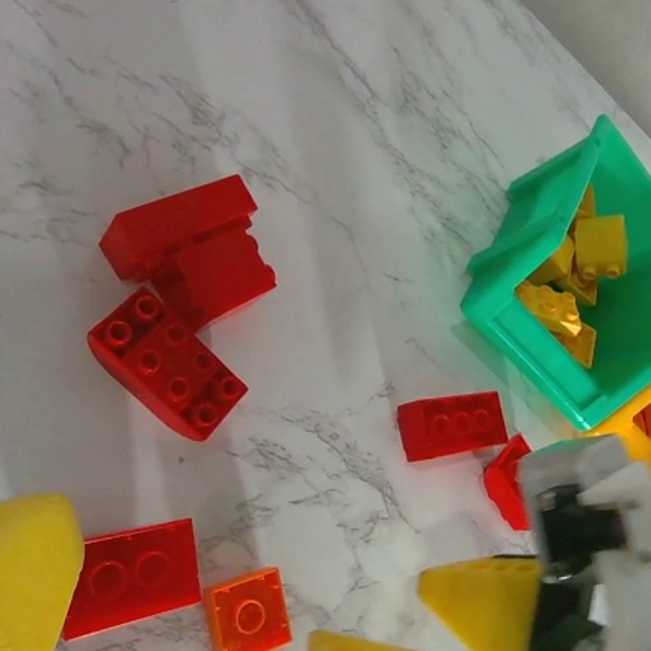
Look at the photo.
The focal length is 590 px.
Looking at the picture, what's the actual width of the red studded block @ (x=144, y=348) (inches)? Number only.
1.3

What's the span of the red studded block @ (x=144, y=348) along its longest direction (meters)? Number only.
0.061

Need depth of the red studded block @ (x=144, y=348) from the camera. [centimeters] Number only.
23.9

